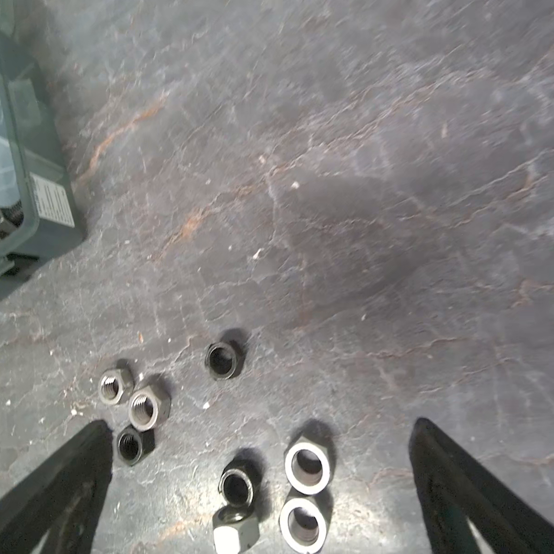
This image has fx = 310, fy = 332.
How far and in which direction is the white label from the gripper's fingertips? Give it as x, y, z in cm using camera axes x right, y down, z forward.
(-15.2, -9.6, 13.2)

